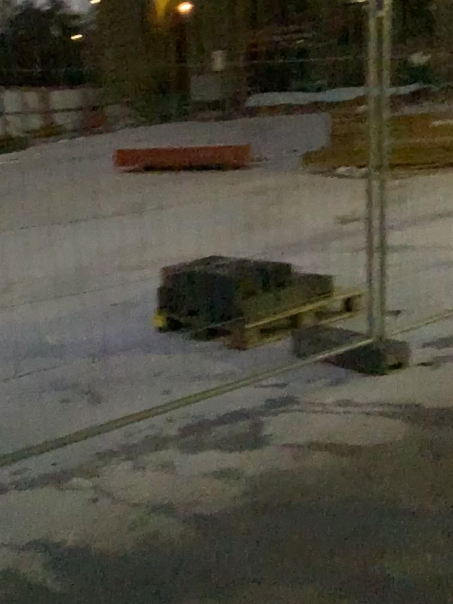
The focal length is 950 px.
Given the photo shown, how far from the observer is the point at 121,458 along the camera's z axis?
3.92 m

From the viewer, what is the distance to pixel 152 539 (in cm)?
325

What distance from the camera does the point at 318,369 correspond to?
15.6 ft

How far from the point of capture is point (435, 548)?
3139mm

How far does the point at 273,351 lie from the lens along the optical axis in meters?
4.58

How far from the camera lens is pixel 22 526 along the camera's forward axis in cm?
338

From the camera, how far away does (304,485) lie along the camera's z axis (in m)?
3.65
